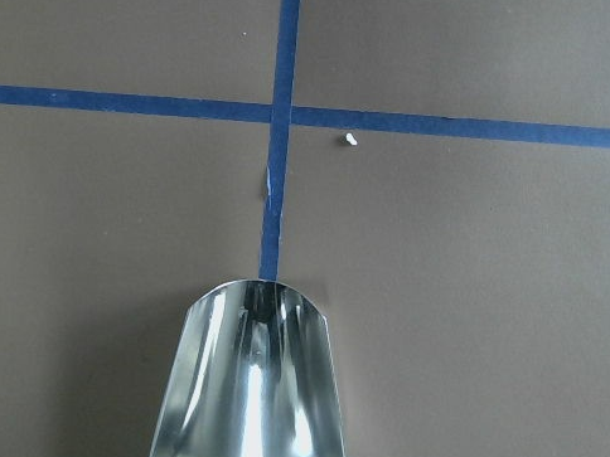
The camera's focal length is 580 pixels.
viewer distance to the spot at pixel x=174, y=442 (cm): 28.7
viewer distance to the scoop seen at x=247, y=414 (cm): 29.1
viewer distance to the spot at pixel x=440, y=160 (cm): 31.1
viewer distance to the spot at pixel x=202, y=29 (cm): 30.6
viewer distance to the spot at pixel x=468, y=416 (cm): 31.9
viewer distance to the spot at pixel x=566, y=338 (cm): 31.7
